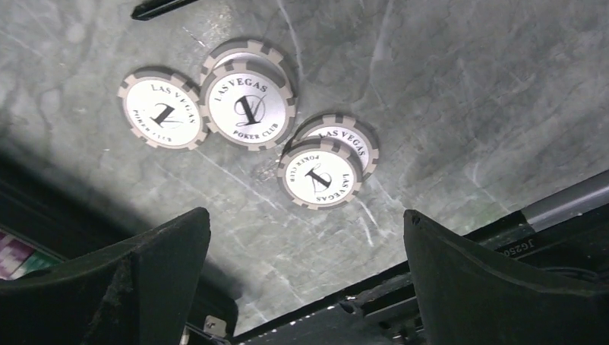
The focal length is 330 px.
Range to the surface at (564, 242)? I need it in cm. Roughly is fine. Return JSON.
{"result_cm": 16}
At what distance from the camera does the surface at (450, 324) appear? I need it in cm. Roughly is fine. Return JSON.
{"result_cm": 9}
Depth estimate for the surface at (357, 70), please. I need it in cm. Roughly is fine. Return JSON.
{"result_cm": 13}
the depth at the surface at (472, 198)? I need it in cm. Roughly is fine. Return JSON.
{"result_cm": 16}
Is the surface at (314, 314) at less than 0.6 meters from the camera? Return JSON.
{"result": true}
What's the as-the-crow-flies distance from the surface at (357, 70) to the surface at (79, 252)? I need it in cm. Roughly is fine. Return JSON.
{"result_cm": 17}
